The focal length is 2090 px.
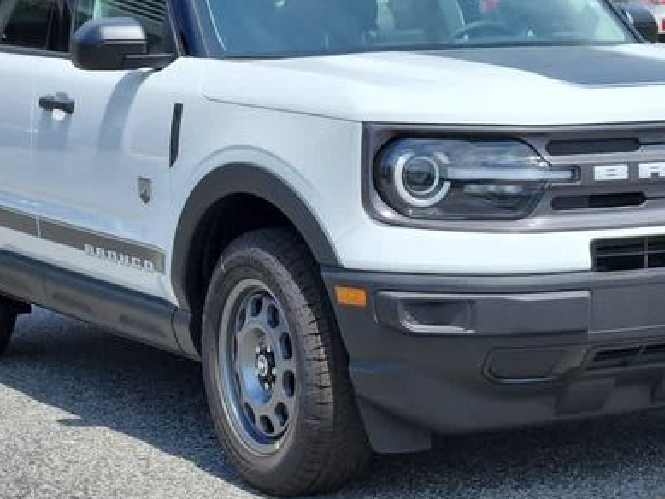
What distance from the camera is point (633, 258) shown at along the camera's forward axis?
559 centimetres

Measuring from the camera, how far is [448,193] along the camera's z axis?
5.53 metres

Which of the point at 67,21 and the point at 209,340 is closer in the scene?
the point at 209,340

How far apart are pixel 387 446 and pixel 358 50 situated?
1469mm

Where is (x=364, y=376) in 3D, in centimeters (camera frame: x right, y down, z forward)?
(9, 34, 563)

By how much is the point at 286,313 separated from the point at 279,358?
19 centimetres

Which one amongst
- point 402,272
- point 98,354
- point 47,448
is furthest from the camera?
point 98,354

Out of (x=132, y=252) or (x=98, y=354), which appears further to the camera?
(x=98, y=354)

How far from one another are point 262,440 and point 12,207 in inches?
76.1

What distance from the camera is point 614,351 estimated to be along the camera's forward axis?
18.4ft

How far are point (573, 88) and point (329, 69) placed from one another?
0.82 m

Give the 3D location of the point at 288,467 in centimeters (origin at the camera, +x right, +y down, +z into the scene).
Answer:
(-13, 62, 592)

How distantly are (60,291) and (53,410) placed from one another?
0.44 meters

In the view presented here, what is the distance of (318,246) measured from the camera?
571 cm

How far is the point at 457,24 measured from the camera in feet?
22.6

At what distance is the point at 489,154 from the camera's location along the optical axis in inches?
218

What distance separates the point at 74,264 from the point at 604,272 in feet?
7.72

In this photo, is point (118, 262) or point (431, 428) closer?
point (431, 428)

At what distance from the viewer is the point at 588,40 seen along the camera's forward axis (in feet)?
23.3

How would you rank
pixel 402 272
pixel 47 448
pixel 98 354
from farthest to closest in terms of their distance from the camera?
pixel 98 354
pixel 47 448
pixel 402 272

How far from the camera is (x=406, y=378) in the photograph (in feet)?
18.3

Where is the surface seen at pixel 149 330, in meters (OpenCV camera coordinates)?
(-0.59, 0.26, 6.74)

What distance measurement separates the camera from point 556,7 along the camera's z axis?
7218 millimetres
